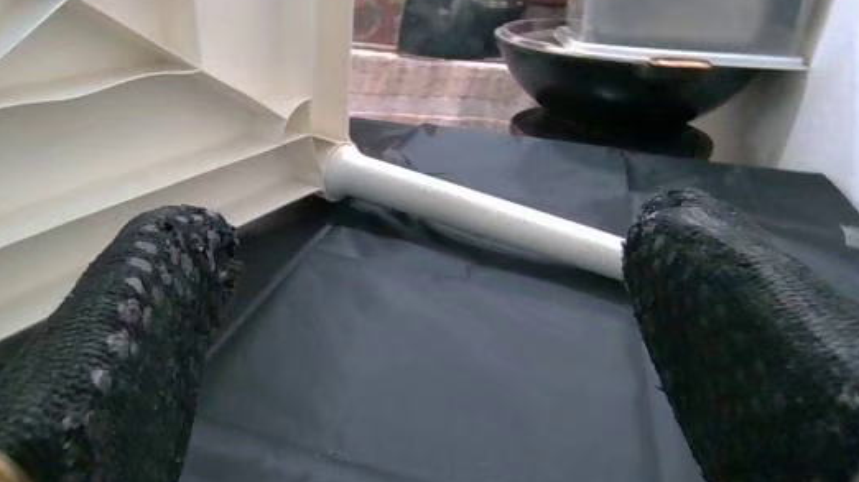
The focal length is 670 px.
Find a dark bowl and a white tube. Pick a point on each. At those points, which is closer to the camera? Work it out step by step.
Dark bowl: pixel (616, 92), depth: about 87.8 cm
White tube: pixel (542, 234), depth: about 50.3 cm
Depths: 50.3 < 87.8
Closer to the camera: white tube
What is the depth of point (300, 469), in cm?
31.3
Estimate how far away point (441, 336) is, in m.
0.419
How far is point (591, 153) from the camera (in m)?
0.753
